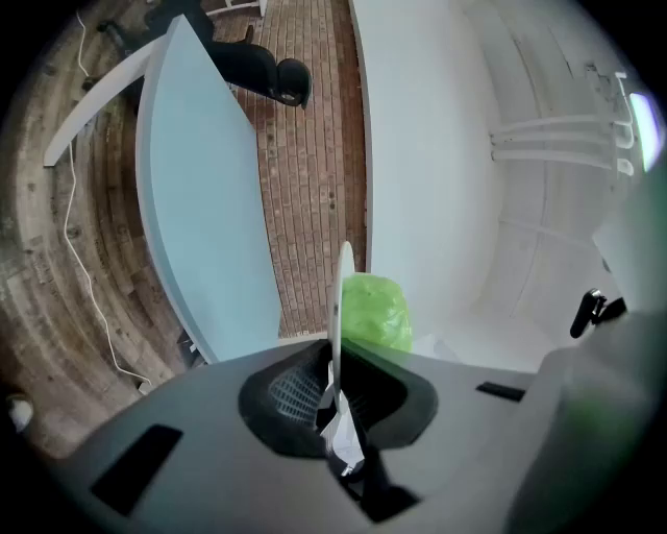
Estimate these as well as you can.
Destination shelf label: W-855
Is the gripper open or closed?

Looks closed

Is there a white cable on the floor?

Yes, a white cable runs along the wooden floor on the left.

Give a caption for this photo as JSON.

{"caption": "Fisheye wrist-camera view of a gripper near a bright green object, with a wooden floor and a pale blue panel"}

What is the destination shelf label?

The destination shelf label is W-855.

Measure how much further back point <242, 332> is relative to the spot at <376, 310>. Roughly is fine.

340 mm

